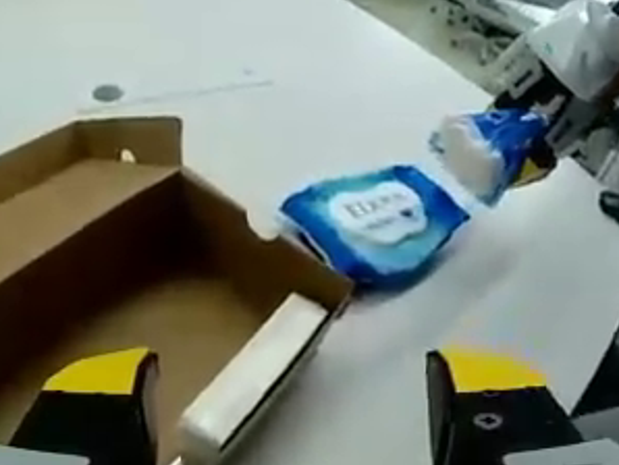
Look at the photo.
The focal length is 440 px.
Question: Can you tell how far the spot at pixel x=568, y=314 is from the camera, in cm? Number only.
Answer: 43

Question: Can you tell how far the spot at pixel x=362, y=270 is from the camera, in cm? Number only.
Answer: 37

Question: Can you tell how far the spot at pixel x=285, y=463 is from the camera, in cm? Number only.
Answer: 27

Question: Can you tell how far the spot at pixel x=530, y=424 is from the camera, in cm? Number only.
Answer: 8

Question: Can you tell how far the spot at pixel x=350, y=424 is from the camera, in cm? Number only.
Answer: 30

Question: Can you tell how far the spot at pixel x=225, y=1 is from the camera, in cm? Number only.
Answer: 80

